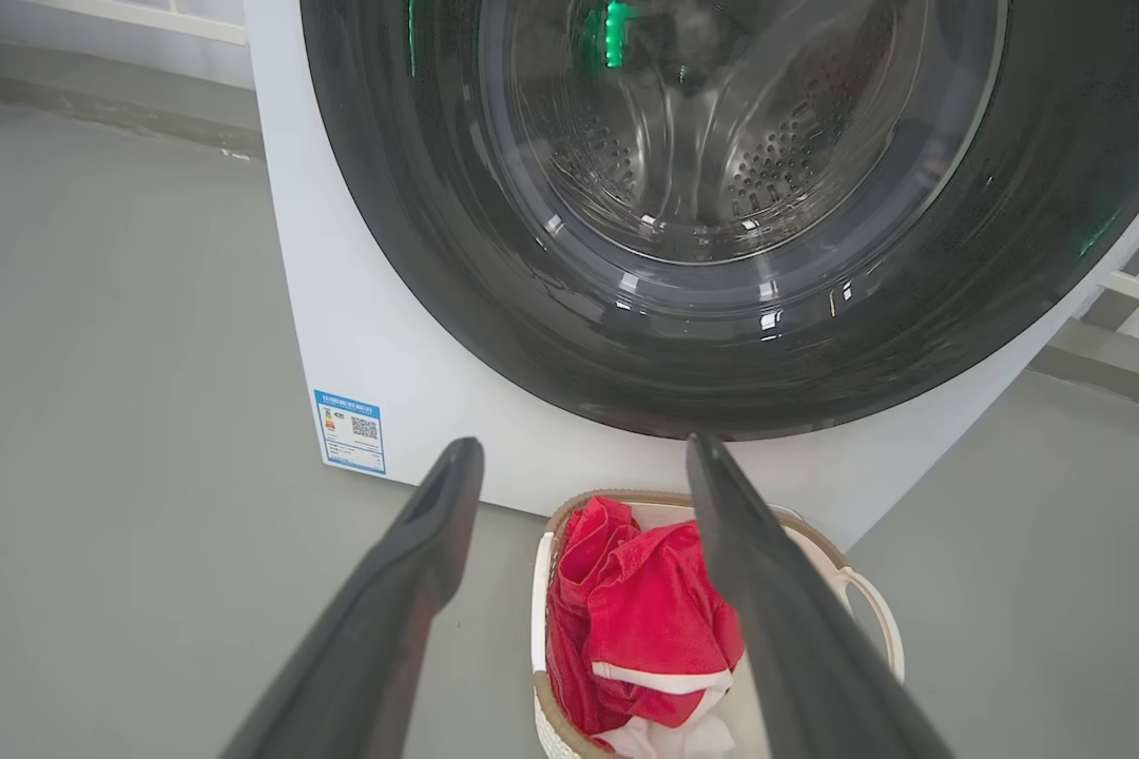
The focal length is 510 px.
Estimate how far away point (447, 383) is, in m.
0.509
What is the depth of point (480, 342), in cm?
42.5
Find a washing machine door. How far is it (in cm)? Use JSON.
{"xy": [773, 358], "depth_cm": 40.4}
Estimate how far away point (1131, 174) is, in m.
0.277
